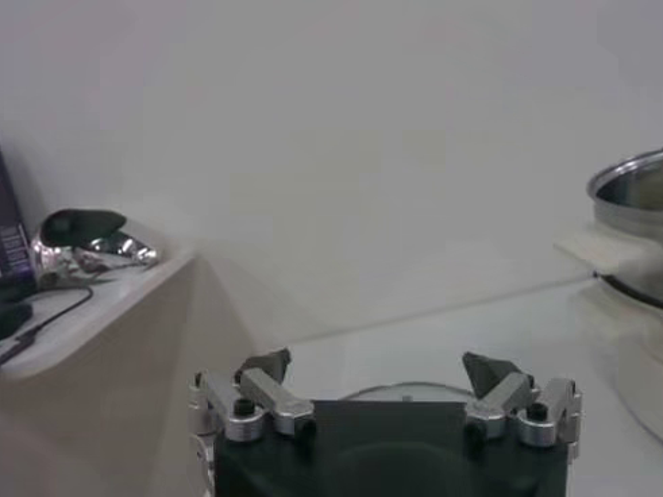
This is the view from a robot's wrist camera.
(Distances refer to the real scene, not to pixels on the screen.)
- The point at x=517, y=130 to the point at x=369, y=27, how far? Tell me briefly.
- 255 mm or so.
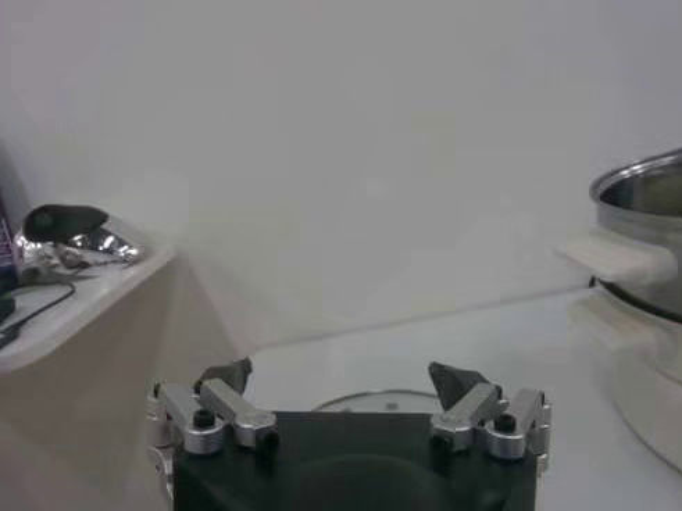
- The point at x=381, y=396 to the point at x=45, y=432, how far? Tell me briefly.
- 701 mm or so.
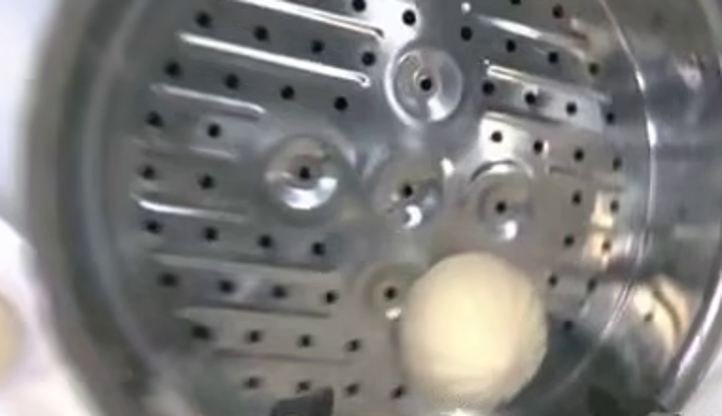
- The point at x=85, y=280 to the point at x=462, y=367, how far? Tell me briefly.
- 157 mm or so.
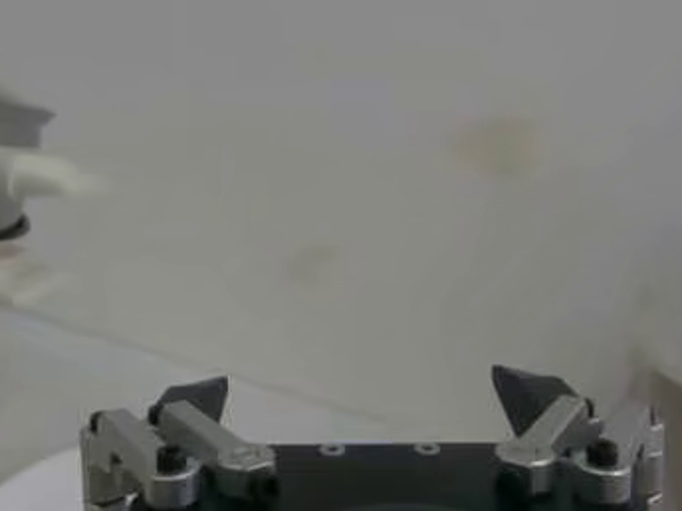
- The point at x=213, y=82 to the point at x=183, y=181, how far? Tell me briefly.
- 107 mm or so.
